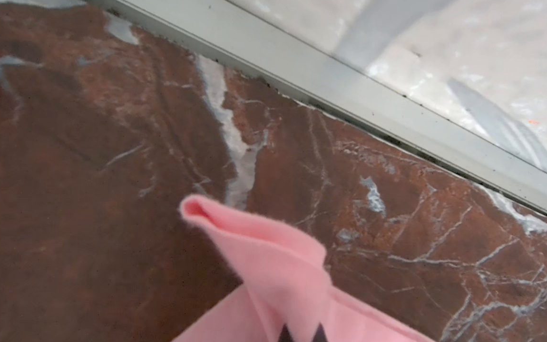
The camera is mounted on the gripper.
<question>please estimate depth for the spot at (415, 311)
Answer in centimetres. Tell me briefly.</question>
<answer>The distance between the lens and the spot at (415, 311) is 11.8 centimetres.</answer>
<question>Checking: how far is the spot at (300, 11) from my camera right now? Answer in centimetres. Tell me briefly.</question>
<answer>Looking through the camera, the spot at (300, 11) is about 13.0 centimetres away.</answer>
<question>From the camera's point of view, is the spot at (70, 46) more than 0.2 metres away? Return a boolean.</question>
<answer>False</answer>
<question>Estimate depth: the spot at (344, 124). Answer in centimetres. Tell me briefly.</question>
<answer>The distance from the camera to the spot at (344, 124) is 12.1 centimetres.</answer>
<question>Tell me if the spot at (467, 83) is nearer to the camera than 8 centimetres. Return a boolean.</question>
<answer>False</answer>
